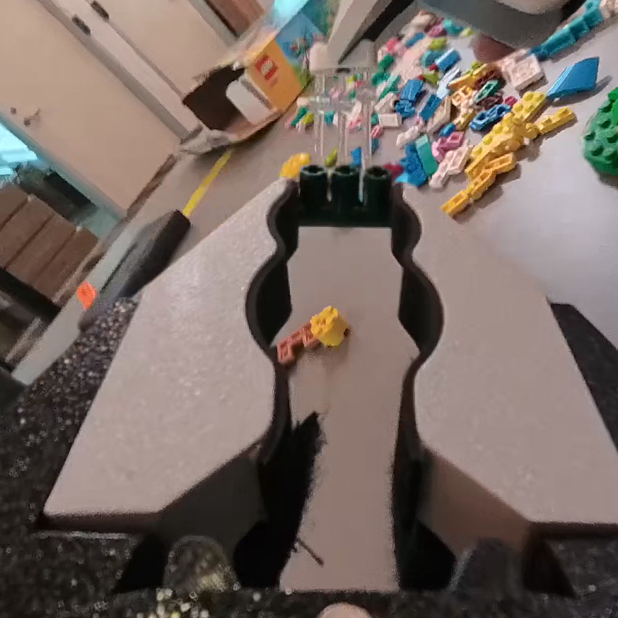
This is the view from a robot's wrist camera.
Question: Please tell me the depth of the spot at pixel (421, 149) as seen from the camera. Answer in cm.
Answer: 30.8 centimetres

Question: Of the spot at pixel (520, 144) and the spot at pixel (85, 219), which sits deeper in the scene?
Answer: The spot at pixel (85, 219)

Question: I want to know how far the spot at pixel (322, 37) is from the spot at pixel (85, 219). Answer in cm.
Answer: 411.0 centimetres

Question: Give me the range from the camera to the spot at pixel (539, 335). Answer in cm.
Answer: 8.7 centimetres

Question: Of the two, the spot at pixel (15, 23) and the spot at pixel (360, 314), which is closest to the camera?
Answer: The spot at pixel (360, 314)

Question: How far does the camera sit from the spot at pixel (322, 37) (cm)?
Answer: 59.4 centimetres

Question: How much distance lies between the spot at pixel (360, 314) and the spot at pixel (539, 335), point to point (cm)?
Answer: 18.3 centimetres

